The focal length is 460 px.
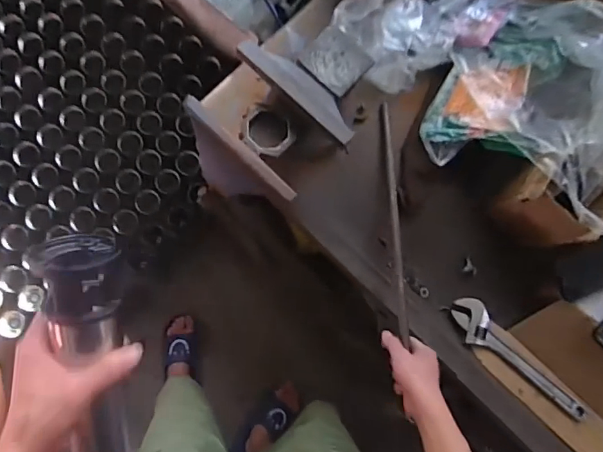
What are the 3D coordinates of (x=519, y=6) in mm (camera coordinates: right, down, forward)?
(350, -355, 802)

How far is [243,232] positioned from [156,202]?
0.29 metres

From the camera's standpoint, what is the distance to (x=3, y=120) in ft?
3.99

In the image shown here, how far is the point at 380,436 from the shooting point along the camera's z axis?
4.230 ft

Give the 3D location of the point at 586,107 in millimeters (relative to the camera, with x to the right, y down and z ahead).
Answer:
(434, -180, 757)

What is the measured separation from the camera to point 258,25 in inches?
39.88

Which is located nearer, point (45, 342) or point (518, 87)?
point (45, 342)

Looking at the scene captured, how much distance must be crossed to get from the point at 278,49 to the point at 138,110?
0.55 m

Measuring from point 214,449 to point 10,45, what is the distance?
1.22 meters

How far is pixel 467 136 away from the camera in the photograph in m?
0.81

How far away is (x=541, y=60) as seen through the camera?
2.608 ft

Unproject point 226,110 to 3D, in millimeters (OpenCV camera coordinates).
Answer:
(-138, -205, 829)

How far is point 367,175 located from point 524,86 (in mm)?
285

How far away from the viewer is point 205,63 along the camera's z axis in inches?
51.75

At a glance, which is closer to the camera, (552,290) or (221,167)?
(221,167)

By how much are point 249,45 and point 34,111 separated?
0.88 meters

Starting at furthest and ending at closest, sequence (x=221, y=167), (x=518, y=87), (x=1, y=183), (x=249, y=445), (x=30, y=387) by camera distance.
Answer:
(x=249, y=445) → (x=1, y=183) → (x=518, y=87) → (x=221, y=167) → (x=30, y=387)

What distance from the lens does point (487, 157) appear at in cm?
87.2

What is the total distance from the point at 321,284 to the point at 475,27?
0.80 meters

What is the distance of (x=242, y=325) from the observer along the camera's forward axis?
1.45 meters

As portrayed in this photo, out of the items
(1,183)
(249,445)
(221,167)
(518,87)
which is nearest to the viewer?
(221,167)

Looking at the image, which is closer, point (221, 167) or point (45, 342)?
point (45, 342)

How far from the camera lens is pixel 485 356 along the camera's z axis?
2.796ft
